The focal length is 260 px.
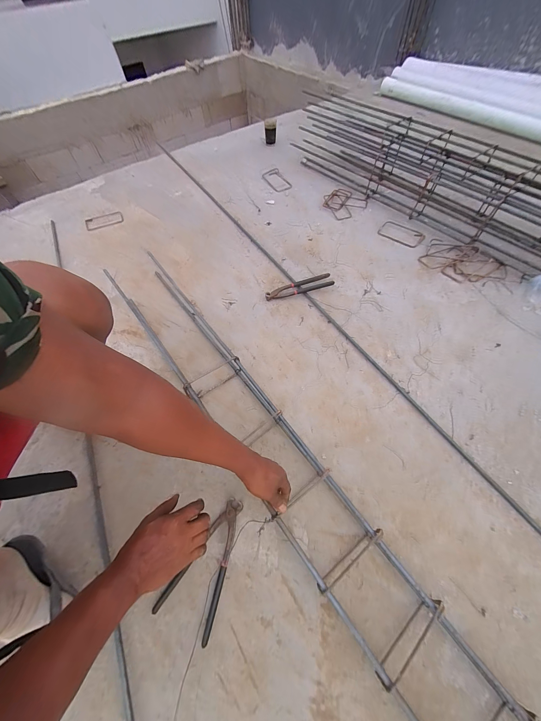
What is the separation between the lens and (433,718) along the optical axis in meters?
0.39

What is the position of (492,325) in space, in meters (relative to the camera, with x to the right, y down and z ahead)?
(0.660, -0.105, 0.759)

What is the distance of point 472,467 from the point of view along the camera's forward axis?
22.37 inches

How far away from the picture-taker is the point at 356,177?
1.22 m

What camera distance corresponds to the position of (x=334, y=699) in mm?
411

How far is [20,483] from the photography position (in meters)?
0.31

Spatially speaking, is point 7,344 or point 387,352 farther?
point 387,352

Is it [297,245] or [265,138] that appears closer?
[297,245]

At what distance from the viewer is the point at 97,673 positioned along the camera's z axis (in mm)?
437

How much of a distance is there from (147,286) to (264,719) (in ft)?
3.52

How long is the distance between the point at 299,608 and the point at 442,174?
1388 mm

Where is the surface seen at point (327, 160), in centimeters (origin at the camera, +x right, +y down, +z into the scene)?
(29.3, -102.5, 131.2)

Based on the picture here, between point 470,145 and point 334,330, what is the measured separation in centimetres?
82.5

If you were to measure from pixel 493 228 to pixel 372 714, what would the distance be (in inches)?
50.01

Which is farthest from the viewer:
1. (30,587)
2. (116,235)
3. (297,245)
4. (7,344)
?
(116,235)

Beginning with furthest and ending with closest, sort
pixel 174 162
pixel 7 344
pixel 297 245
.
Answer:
1. pixel 174 162
2. pixel 297 245
3. pixel 7 344

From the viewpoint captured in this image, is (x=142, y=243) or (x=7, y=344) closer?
(x=7, y=344)

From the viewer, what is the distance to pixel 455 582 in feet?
1.55

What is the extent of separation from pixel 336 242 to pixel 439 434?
0.77 meters

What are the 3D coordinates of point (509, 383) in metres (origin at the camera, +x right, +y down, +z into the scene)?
(0.615, 0.059, 0.659)

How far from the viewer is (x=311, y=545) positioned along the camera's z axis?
509mm

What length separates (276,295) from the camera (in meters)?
0.84

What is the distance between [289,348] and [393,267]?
19.93 inches
